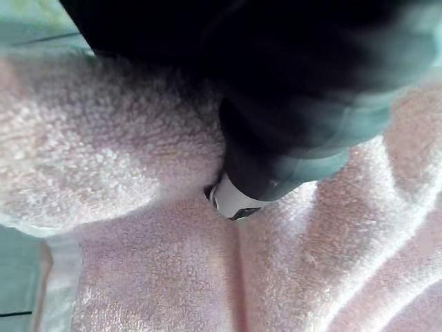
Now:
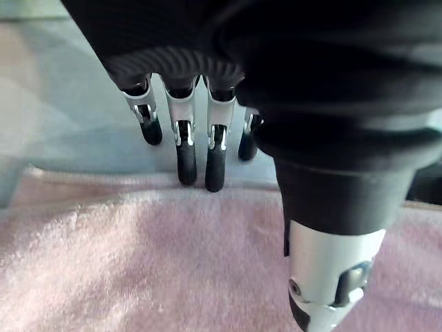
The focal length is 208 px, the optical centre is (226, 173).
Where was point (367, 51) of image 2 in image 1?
on the gripper
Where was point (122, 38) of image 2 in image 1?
on the gripper
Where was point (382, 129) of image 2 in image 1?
moved
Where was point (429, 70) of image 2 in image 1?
moved
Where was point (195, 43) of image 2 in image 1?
on the gripper
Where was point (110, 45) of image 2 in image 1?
on the gripper
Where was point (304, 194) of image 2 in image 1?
on the gripper
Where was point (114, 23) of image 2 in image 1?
on the gripper
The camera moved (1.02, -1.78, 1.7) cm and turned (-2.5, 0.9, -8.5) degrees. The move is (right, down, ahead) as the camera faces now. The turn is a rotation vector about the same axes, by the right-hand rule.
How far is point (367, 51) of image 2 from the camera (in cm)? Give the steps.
Match in image 1: it moves with the camera, so can't triangulate
Depth by eye ≈ 4.2 cm
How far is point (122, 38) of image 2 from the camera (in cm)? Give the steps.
Match in image 1: it moves with the camera, so can't triangulate
Depth by eye ≈ 6.6 cm
